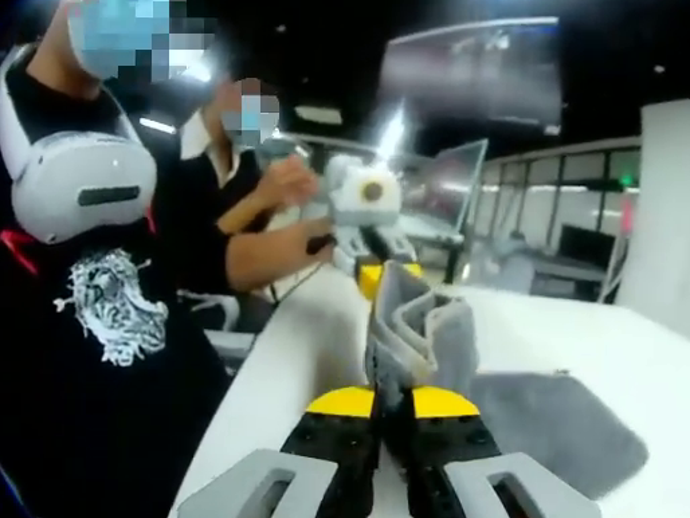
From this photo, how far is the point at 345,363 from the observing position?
12.37 inches

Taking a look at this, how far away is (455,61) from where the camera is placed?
2.050 ft

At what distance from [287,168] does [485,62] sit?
59.2 centimetres

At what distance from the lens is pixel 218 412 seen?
0.200 meters

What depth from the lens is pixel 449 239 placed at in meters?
0.637

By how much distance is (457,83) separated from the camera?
2.088ft

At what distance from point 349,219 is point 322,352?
0.162 meters

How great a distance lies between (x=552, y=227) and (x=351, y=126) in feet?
12.469

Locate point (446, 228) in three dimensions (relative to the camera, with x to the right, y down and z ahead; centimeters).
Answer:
(26.0, -7.8, 69.8)

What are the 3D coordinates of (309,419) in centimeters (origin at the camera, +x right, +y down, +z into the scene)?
(-1.3, 5.2, 8.3)

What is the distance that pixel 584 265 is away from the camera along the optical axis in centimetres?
193.8

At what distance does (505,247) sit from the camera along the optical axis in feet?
7.213

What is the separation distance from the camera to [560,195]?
3.317m

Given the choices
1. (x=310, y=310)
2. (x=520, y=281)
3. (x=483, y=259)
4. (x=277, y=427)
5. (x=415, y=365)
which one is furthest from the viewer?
(x=483, y=259)

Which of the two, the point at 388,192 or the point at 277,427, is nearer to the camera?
the point at 277,427

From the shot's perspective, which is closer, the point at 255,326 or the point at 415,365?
the point at 415,365

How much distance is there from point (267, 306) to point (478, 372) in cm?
55.0

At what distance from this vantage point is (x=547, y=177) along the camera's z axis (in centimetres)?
359.7

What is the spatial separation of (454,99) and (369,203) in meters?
0.567

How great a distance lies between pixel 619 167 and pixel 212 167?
4186 millimetres

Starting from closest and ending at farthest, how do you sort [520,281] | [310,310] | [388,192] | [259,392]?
[259,392] → [388,192] → [310,310] → [520,281]

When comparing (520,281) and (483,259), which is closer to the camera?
(520,281)

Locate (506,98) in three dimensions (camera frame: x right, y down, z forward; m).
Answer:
(0.386, -0.401, 0.537)
